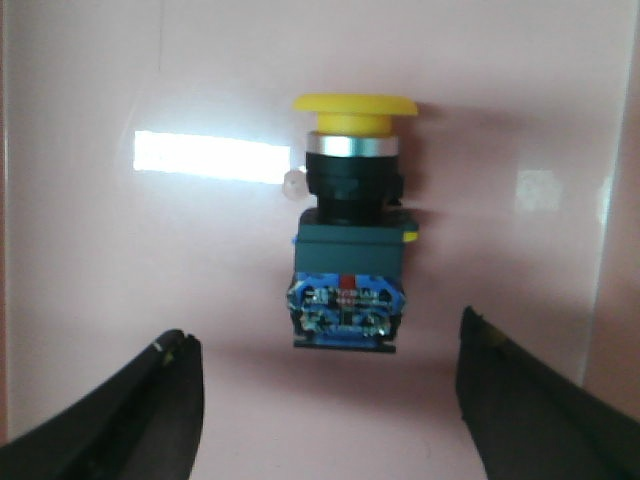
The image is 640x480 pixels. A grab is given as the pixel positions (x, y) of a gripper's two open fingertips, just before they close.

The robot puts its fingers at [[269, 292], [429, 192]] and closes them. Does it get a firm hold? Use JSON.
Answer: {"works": true}

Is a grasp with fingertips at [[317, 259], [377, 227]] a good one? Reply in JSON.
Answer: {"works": false, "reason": "too_narrow"}

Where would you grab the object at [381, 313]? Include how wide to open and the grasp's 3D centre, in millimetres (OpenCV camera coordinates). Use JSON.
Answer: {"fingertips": [[271, 215], [444, 224]], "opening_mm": 60, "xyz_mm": [14, -3, 171]}

